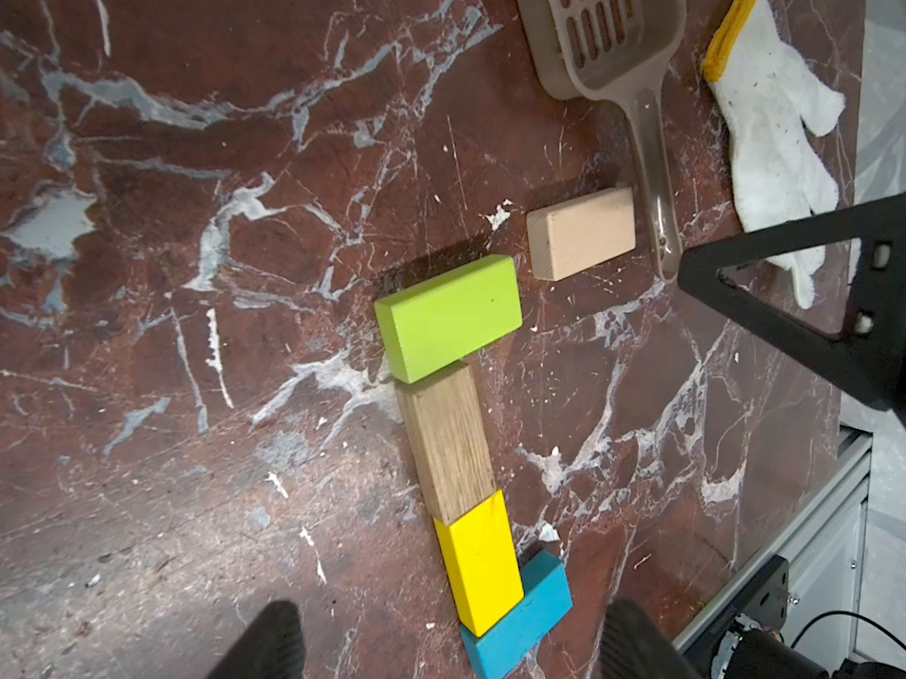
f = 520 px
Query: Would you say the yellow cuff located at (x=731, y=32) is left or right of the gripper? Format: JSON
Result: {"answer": "right"}
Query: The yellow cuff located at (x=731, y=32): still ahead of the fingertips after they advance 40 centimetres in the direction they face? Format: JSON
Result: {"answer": false}
